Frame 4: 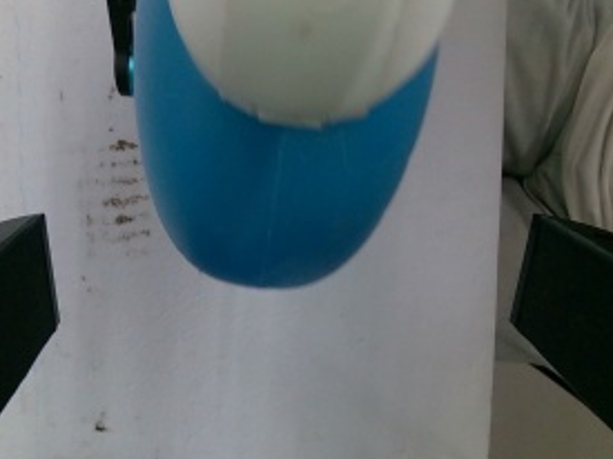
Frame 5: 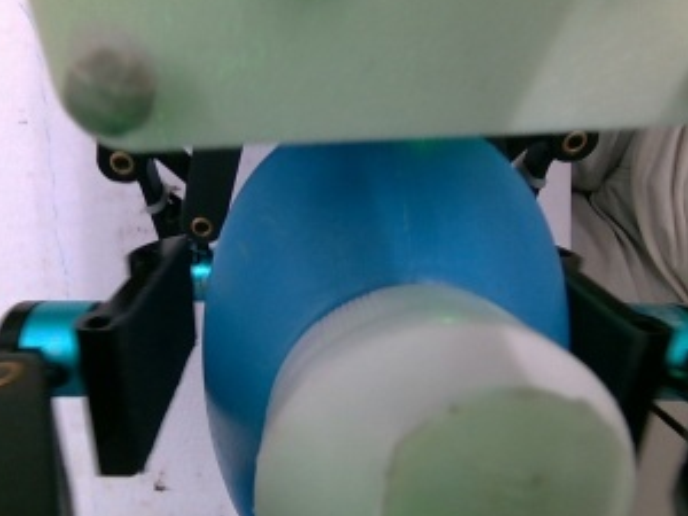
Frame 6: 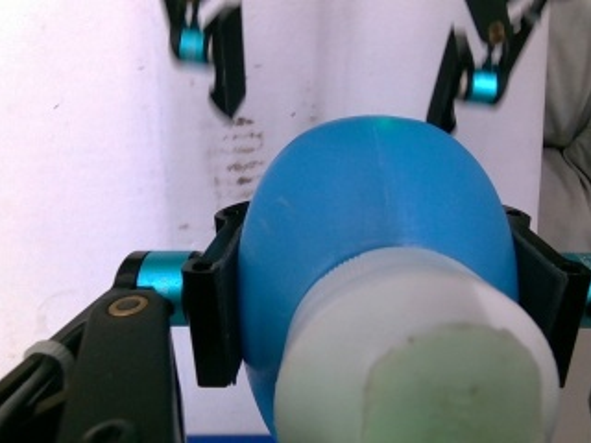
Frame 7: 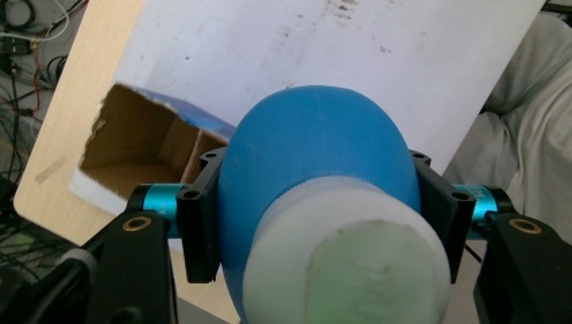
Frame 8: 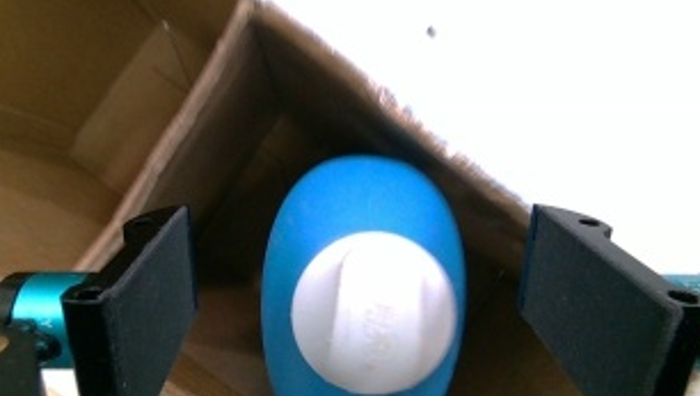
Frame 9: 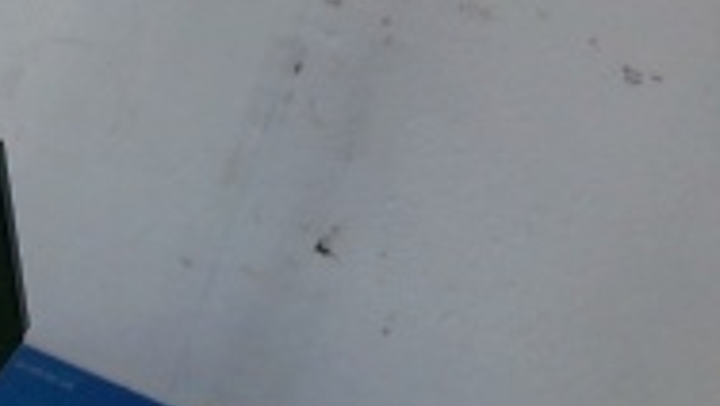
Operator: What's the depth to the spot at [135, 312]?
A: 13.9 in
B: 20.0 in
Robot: A
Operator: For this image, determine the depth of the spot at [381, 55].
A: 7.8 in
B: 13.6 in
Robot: B
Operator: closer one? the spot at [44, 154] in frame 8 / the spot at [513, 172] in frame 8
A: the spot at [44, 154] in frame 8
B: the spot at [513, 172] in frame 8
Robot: A
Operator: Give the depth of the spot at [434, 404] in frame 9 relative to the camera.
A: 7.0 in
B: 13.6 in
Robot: B
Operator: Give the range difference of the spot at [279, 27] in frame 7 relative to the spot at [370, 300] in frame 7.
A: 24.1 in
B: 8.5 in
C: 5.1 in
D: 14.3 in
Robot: D
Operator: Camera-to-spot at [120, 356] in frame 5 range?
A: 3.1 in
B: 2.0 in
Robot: A
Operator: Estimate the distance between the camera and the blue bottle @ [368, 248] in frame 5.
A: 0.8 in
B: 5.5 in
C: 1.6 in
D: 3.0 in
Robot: D
